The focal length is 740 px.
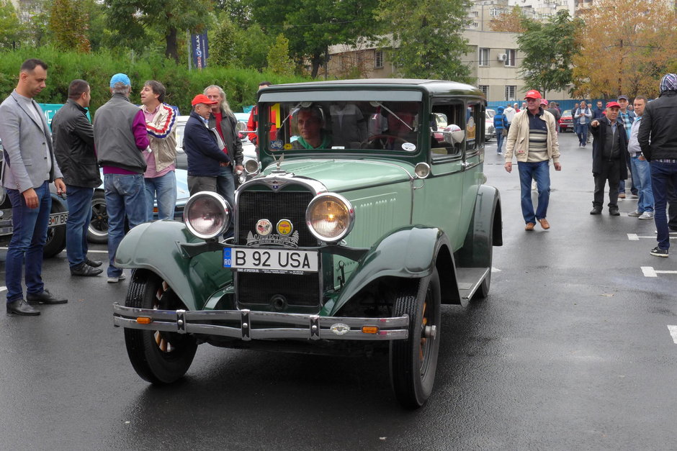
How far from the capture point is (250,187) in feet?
14.6

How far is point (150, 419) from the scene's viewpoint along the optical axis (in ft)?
14.0

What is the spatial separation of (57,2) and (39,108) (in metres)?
18.1

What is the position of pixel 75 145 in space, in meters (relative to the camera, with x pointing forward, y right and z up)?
(7.61, -2.69, 0.82)

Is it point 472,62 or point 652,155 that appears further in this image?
point 472,62

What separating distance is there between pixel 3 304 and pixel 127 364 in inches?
95.9

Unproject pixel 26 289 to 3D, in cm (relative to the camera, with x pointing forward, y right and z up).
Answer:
(773, -324, -67)

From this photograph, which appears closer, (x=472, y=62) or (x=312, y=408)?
(x=312, y=408)

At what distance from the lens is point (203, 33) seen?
29.5 meters

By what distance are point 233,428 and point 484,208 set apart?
12.1 feet

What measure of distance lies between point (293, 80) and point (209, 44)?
7.70m

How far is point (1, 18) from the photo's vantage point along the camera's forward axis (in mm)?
53875

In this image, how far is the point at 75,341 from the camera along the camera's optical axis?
5852mm

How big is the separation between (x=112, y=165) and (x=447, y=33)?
1932 inches

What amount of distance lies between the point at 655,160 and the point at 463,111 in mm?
3508

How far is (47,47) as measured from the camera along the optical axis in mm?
18281

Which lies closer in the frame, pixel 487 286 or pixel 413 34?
pixel 487 286

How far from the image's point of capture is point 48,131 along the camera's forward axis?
671 cm

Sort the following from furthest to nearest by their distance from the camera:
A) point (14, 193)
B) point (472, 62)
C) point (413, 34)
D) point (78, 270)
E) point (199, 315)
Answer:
point (472, 62)
point (413, 34)
point (78, 270)
point (14, 193)
point (199, 315)

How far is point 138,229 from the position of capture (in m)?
4.83

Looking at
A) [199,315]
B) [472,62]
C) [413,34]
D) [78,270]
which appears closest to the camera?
[199,315]

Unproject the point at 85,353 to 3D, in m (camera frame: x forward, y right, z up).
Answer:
(5.54, -1.89, -0.95)

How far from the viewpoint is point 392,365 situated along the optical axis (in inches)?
164
